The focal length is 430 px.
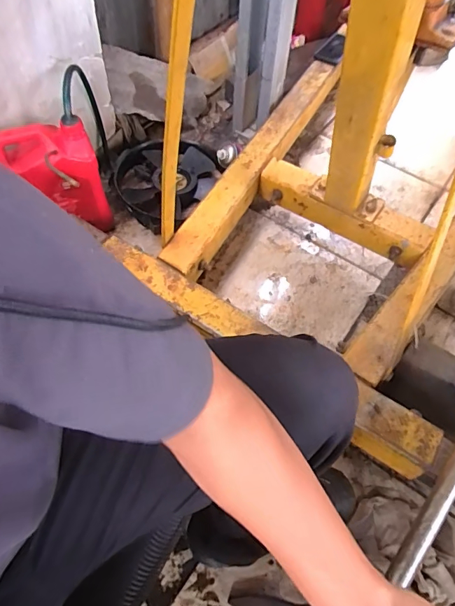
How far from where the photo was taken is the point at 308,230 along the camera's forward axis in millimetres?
1102

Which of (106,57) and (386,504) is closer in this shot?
(386,504)

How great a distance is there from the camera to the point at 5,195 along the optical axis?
170 millimetres

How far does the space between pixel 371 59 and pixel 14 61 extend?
638 mm

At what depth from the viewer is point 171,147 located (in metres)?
0.637

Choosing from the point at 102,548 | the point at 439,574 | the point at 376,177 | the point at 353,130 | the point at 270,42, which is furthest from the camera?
the point at 376,177

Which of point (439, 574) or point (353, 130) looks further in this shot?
point (353, 130)

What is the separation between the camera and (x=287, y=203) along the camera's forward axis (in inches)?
39.49

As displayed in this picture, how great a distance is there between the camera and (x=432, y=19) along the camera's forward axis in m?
0.581

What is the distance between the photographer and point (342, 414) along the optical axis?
40.2cm

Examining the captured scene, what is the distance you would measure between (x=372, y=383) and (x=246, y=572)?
371 millimetres

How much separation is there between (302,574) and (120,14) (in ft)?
4.058

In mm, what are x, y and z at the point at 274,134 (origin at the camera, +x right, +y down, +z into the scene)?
(114, -412, 1049)

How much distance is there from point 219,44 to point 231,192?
0.744 metres

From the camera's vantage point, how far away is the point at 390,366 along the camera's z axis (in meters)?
0.742

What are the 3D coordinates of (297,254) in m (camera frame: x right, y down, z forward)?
(0.173, -0.120, 1.057)

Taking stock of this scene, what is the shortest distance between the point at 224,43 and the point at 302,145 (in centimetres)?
45.3

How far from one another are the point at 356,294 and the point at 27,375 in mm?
899

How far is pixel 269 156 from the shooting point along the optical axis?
1.003 m

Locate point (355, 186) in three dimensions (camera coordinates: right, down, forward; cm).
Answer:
(24.8, -22.5, 82.7)

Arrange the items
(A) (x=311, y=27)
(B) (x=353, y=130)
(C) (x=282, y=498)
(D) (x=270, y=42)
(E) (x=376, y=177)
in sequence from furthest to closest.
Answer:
(A) (x=311, y=27)
(E) (x=376, y=177)
(D) (x=270, y=42)
(B) (x=353, y=130)
(C) (x=282, y=498)

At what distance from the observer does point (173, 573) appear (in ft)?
2.264
